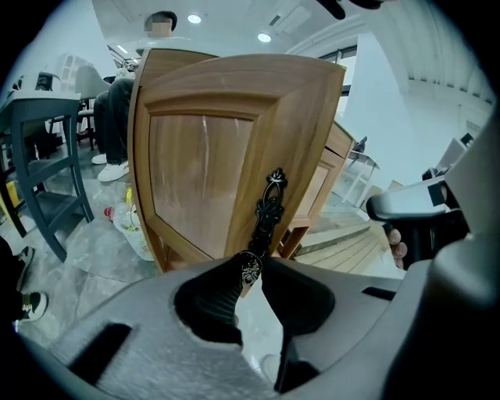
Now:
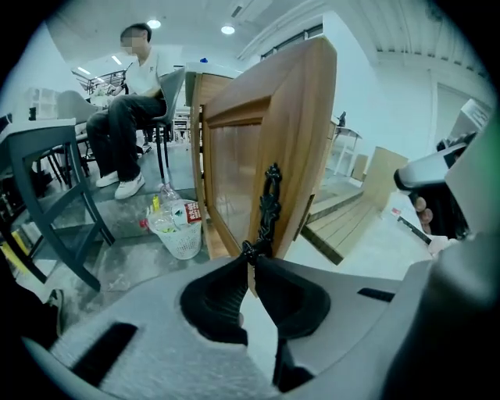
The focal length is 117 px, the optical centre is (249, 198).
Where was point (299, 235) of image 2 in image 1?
hidden
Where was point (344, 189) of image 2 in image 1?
[350, 221]
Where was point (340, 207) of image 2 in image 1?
[340, 241]
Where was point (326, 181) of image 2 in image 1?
[331, 208]
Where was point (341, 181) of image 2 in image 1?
[348, 211]
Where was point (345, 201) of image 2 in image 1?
[348, 235]
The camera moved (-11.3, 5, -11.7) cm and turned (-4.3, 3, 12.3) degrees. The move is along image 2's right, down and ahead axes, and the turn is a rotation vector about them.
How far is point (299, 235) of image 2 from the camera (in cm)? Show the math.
Match in image 1: hidden, so can't triangulate
Estimated depth ≈ 84.0 cm
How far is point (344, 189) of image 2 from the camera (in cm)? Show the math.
Match in image 1: (350, 221)
Lens distortion: too large to triangulate
Estimated depth ≈ 138.0 cm
